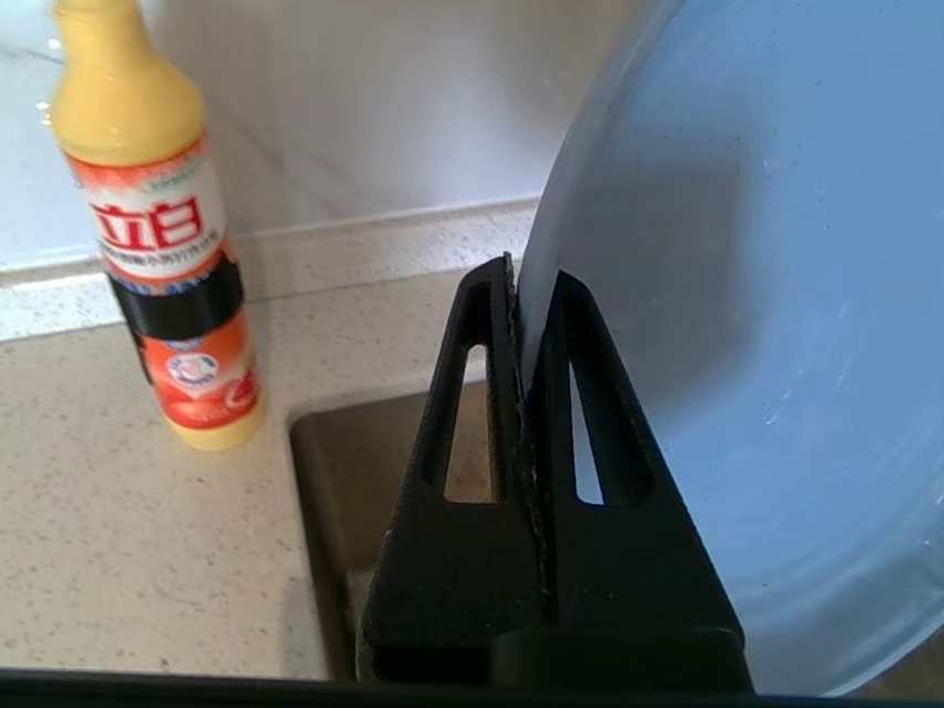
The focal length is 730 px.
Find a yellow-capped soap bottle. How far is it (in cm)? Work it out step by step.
Pixel: (160, 220)
Edge pixels: (96, 236), (219, 190)
Span in the image = √((219 − 96)² + (236 − 190)²) = 131 px
Actual span ≈ 5.8 cm
Depth = focal length × actual span / span in the image = 730 × 5.8 / 131 = 32.3 cm
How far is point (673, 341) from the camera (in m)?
0.166
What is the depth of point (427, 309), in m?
0.487
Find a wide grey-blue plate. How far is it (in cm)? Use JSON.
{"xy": [841, 274], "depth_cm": 18.4}
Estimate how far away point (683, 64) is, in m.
0.138
